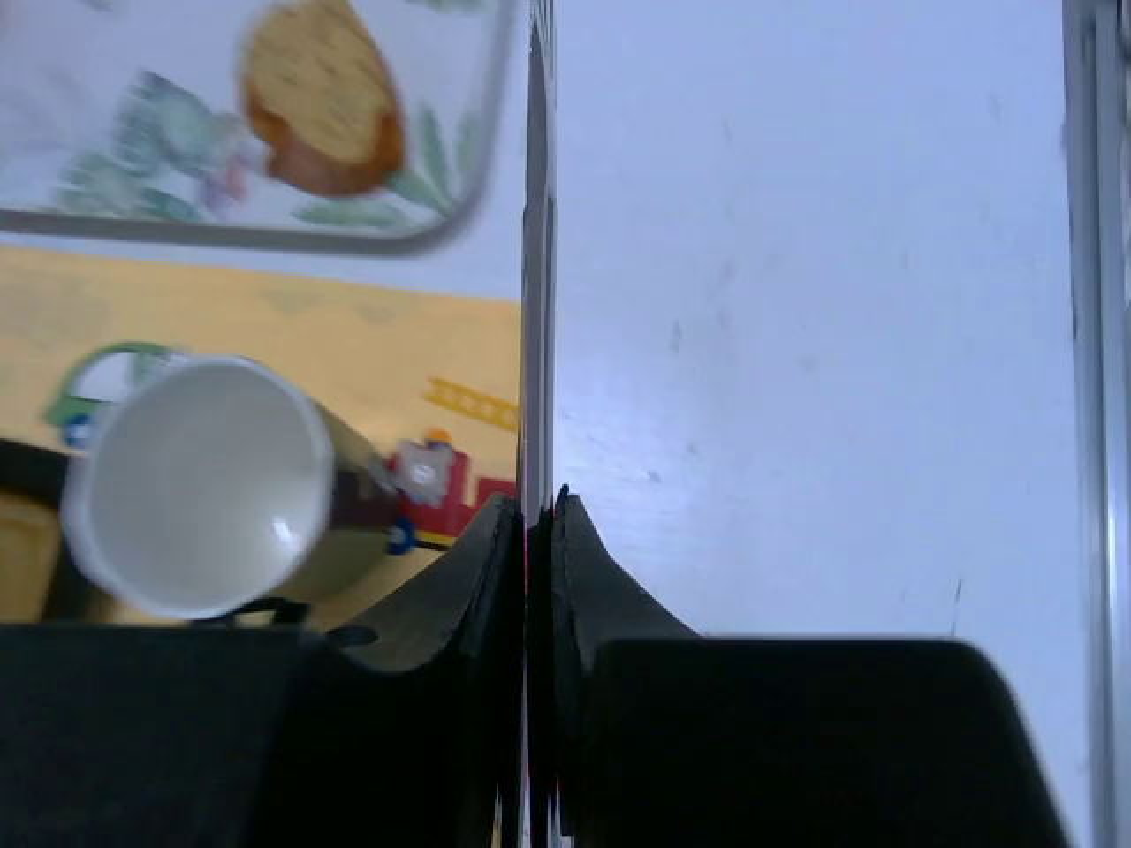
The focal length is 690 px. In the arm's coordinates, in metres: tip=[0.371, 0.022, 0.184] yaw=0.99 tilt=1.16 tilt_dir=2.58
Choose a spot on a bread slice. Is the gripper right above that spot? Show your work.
Bread slice: pixel (320, 96)
Going straight down, the gripper lands at: (572, 572)
Gap right in the image ≈ -0.125 m
Gap up in the image ≈ 0.231 m
Image right, in the arm's axes = (cos(yaw), sin(yaw)) = (cos(0.99), sin(0.99)) = (0.549, 0.836)
Image up, in the arm's axes = (-sin(yaw), cos(yaw)) = (-0.836, 0.549)
Move = gap right * image right + gap up * image up = -0.125 * (0.549, 0.836) + 0.231 * (-0.836, 0.549) = (-0.262, 0.022) m
New position = tip + move = (0.371, 0.022) + (-0.262, 0.022) = (0.109, 0.044) m
Length of the move = sqrt((-0.262)^2 + 0.022^2) = 0.263 m
Lined up (within 0.02 m)? 0.263 >= 0.02, so no
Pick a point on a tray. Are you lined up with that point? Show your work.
Tray: pixel (131, 140)
Going straight down, the gripper lands at: (572, 572)
Gap right in the image ≈ -0.239 m
Gap up in the image ≈ 0.228 m
Image right, in the arm's axes = (cos(yaw), sin(yaw)) = (cos(0.99), sin(0.99)) = (0.549, 0.836)
Image up, in the arm's axes = (-sin(yaw), cos(yaw)) = (-0.836, 0.549)
Move = gap right * image right + gap up * image up = -0.239 * (0.549, 0.836) + 0.228 * (-0.836, 0.549) = (-0.322, -0.075) m
New position = tip + move = (0.371, 0.022) + (-0.322, -0.075) = (0.049, -0.053) m
Length of the move = sqrt((-0.322)^2 + (-0.075)^2) = 0.331 m
Lined up (within 0.02 m)? 0.331 >= 0.02, so no
